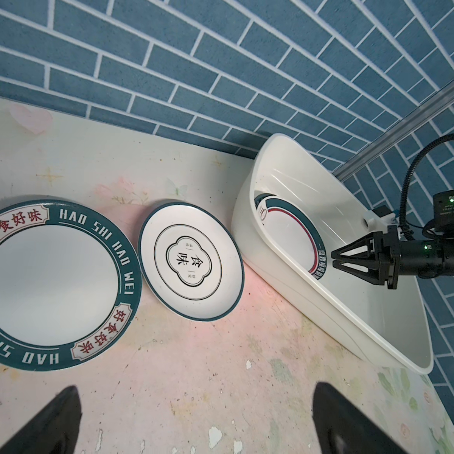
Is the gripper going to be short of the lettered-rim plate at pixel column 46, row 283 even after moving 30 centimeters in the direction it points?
no

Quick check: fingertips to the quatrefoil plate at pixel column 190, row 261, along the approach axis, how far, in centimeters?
roughly 26.9 centimeters

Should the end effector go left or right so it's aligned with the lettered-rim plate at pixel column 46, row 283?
left

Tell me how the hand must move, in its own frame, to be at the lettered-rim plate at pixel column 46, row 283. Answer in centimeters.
left 16.4 centimeters, down 7.4 centimeters, forward 16.7 centimeters

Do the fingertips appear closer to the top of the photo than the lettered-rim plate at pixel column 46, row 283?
no

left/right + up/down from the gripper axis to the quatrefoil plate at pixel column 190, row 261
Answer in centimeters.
left 1.0 centimeters, down 11.0 centimeters

